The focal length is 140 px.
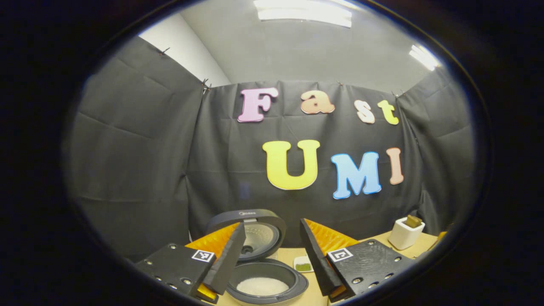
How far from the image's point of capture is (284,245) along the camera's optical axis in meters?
0.645

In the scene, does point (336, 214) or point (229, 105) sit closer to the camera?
point (336, 214)

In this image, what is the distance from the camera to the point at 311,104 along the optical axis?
2.990 feet

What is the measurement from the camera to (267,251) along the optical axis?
1.071 feet

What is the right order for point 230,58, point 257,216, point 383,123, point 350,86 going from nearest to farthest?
point 257,216, point 383,123, point 350,86, point 230,58

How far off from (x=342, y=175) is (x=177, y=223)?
109.8 cm

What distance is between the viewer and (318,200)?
27.85 inches

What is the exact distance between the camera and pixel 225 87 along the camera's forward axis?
104.5 centimetres

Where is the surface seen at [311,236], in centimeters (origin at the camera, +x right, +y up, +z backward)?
(4.0, -9.3, -10.7)

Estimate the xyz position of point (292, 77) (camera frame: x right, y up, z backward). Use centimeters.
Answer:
(40.6, 170.2, -229.6)

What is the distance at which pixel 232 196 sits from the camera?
768 mm

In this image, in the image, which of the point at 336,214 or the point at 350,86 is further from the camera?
the point at 350,86

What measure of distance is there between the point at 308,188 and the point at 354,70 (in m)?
2.519

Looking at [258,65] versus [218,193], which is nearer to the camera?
[218,193]

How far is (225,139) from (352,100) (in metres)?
1.039

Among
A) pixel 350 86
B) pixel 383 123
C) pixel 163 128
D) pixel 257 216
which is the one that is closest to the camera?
pixel 257 216

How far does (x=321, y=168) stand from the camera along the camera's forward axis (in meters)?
0.764

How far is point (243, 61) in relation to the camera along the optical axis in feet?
6.589

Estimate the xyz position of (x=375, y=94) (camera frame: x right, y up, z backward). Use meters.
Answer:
(0.980, 0.635, -0.894)

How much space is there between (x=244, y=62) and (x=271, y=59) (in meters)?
0.546

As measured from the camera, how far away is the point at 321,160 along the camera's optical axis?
784 mm

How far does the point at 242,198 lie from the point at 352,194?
0.665m

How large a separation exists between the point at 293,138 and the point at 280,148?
0.113 m
